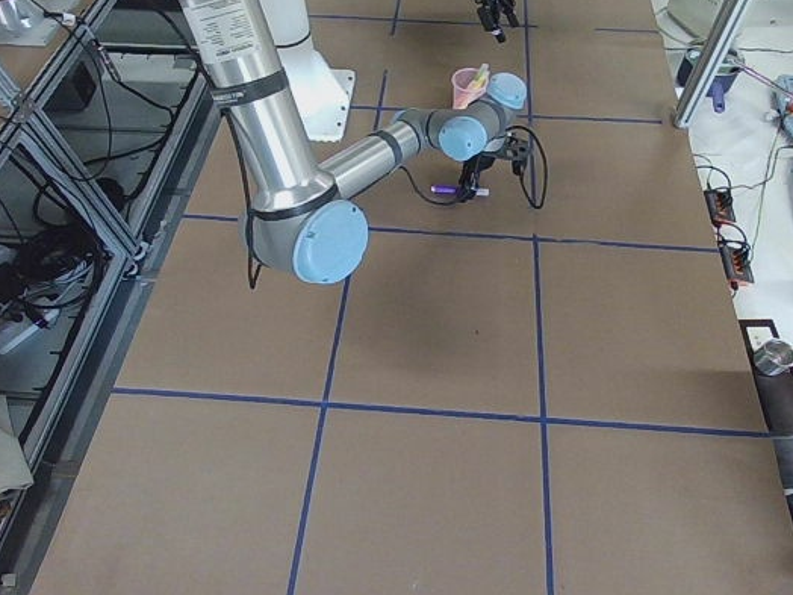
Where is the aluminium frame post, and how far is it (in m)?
(721, 52), 1.242 m
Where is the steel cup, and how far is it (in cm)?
(774, 358), 108.4 cm
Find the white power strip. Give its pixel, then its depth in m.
(17, 333), 1.885 m
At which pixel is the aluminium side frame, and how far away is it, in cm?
(67, 177), 174.9 cm
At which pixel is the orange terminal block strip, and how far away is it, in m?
(734, 256), 1.294 m
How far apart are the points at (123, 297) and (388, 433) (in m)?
1.558
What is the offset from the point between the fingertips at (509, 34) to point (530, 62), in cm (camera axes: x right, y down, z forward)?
8.2, 2.3, 15.3
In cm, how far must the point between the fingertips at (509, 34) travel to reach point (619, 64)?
36.7
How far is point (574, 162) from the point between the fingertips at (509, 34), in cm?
38.1
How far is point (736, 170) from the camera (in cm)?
149.4
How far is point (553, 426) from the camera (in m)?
1.002
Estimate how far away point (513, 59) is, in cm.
160.6
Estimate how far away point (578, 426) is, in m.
1.000
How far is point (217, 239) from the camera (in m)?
1.229
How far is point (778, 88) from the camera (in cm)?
167.2
